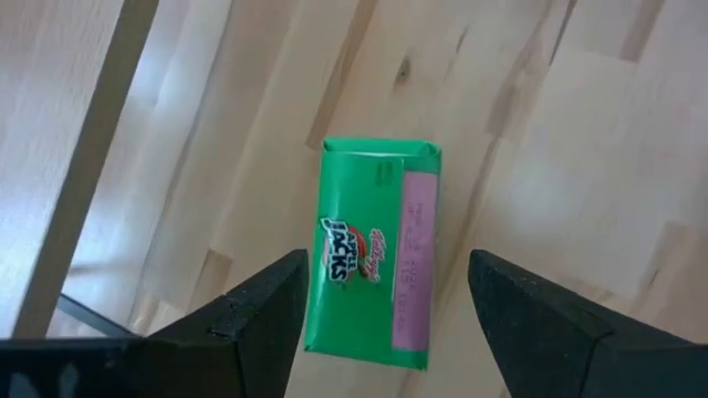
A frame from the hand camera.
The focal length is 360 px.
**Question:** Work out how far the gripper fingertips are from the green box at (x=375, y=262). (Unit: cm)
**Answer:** 0.5 centimetres.

